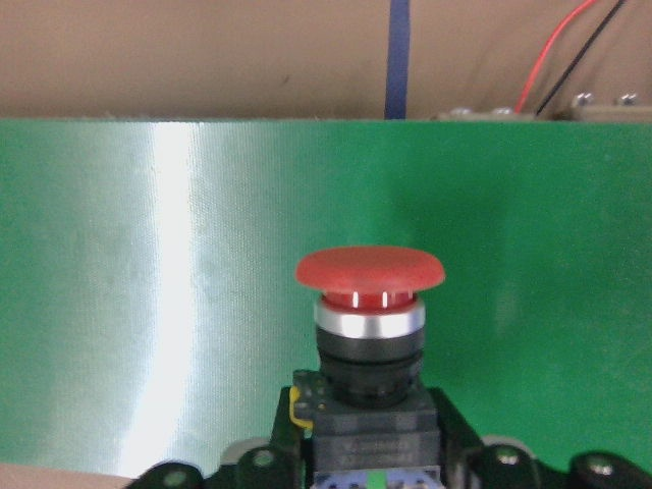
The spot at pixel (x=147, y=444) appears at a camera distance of 21.1 centimeters.
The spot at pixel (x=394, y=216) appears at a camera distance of 18.8 centimeters.
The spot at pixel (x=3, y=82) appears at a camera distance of 27.0 centimeters.
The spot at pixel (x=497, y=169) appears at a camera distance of 18.0 centimeters.
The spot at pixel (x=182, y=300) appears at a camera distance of 20.1 centimeters.
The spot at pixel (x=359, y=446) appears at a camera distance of 12.6 centimeters.
